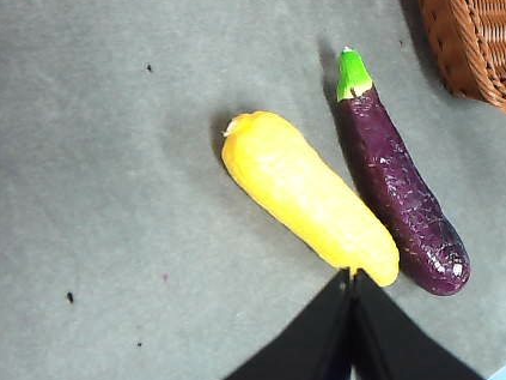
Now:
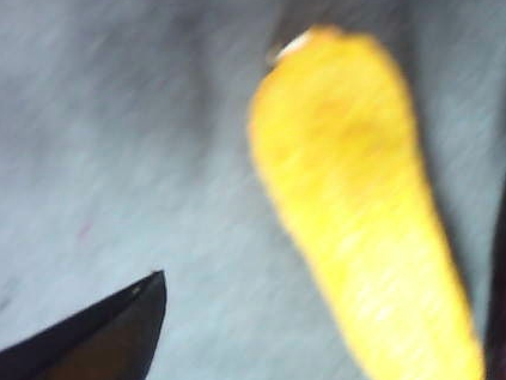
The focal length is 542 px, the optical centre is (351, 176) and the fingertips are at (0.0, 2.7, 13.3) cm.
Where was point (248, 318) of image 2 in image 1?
[270, 286]
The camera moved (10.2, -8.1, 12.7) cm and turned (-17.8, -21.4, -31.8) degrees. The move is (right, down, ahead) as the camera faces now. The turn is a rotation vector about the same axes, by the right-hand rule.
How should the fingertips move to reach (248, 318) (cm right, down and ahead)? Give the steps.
In image 1: (270, 286)
Lens distortion: small
Corrected for the turn = (270, 286) rotated by (17.8, 21.4, 31.8) degrees = (467, 120)
Shift in x = 467 - 248 = 219 px
Pixels from centre = 467 - 351 = 116 px
Depth = (focal length * move right - pixels from centre * move ahead) / shift = (542 * 10.2 - 116 * 12.7) / 219 = (5528.4 - 1473.2) / 219 = 4055.2 / 219 = 18.5 cm
Right of the camera = (x - centre x) * depth / focal length = (248 - 351) * 18.5 / 542 = -3.5 cm
Down from the camera = (y - centre y) * depth / focal length = (318 - 176) * 18.5 / 542 = 4.8 cm
From the fingertips = (right, down, depth) - fingertips = (-3.5, 4.8, 18.5) - (0.0, 2.7, 13.3) = (-3.5, 2.1, 5.2) cm
Would closing now pinch that exact spot? no
